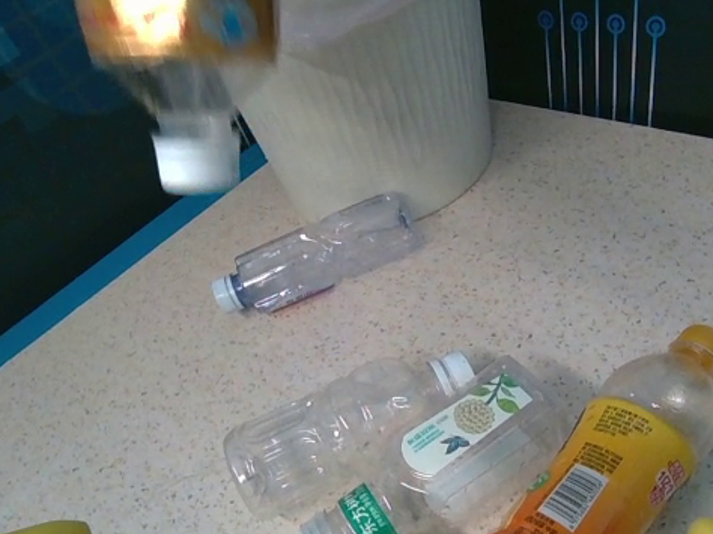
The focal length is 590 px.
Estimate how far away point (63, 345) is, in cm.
58.7
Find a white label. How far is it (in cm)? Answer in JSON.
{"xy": [433, 444], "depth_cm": 32.3}
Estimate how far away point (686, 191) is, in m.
0.480
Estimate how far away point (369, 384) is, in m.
0.378
